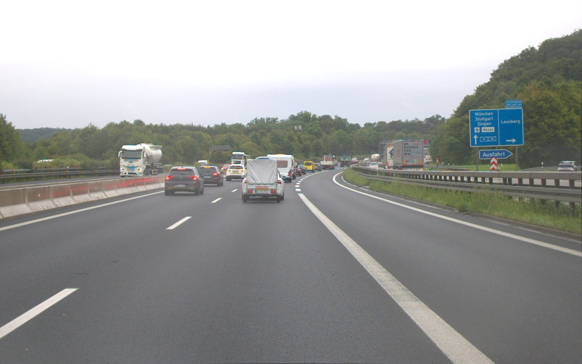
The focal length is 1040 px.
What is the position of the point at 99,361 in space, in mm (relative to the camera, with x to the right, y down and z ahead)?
(-1477, 1414, 8088)

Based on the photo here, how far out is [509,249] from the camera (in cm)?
1902

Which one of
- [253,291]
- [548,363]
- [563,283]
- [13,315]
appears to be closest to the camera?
[548,363]

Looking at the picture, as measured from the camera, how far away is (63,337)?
30.5ft

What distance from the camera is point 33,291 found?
12575 millimetres

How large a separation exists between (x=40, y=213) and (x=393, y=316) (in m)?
22.6

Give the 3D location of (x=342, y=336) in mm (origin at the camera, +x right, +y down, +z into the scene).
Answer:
(485, 1422, 9421)

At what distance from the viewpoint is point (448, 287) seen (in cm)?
1345

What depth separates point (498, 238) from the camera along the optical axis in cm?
2189

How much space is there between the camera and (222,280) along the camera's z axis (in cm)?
1388

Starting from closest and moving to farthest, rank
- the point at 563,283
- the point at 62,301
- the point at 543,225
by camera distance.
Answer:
the point at 62,301
the point at 563,283
the point at 543,225

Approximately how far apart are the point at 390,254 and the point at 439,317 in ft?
23.7

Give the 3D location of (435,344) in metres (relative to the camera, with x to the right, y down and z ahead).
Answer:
(1.24, 1.40, 8.84)

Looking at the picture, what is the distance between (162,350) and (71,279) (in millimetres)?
5730

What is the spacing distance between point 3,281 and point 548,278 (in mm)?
7334

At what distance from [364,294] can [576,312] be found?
97.9 inches

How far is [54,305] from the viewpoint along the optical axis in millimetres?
11227

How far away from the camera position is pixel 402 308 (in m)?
11.2

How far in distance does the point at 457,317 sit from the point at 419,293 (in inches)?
67.3

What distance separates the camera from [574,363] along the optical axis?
8.07 meters

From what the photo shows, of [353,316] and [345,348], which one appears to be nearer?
[345,348]

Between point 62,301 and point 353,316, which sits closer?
point 353,316

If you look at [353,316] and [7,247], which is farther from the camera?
[7,247]
